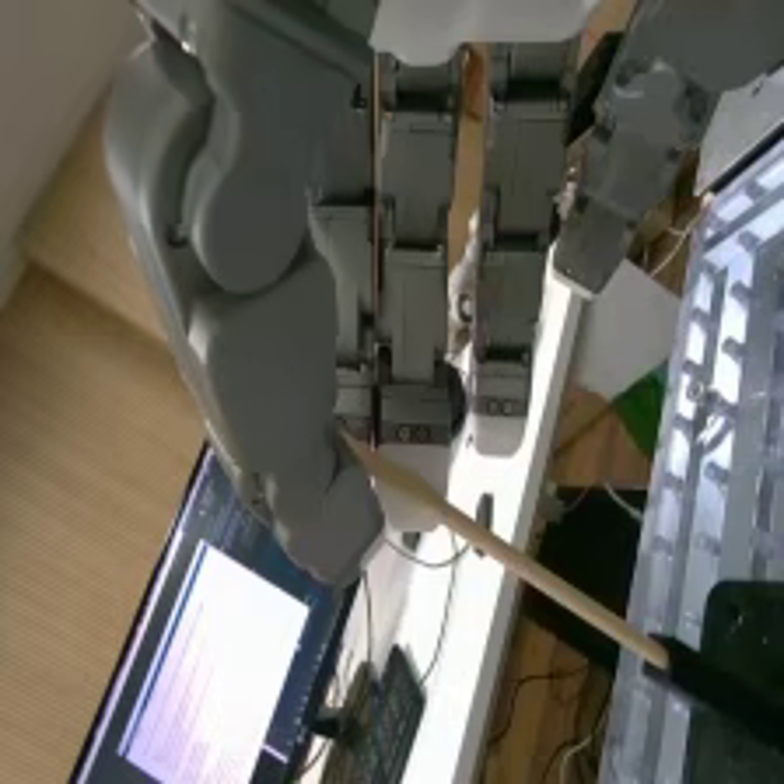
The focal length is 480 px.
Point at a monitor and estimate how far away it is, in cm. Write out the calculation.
Position in the image: (225, 670)
Endpoints: (137, 613), (322, 688)
Size in the image = √((322 − 137)² + (688 − 613)²) = 200 px
Real size ≈ 32.4 cm
Depth = focal length × real size / size in the image = 480 × 32.4 / 200 = 77.8 cm
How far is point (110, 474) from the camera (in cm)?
236.0
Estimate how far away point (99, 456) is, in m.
2.360
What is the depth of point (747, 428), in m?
0.211
